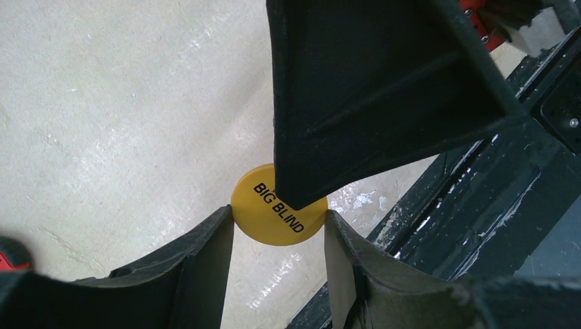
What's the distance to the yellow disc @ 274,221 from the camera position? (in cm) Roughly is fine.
Roughly 15 centimetres.
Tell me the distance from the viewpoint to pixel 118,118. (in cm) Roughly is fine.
It's 25 centimetres away.
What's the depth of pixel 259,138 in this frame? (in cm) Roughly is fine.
Around 27 centimetres.
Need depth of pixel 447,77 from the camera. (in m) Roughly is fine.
It's roughly 0.08 metres from the lens.
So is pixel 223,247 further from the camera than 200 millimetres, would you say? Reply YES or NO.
NO
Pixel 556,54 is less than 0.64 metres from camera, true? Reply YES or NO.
YES
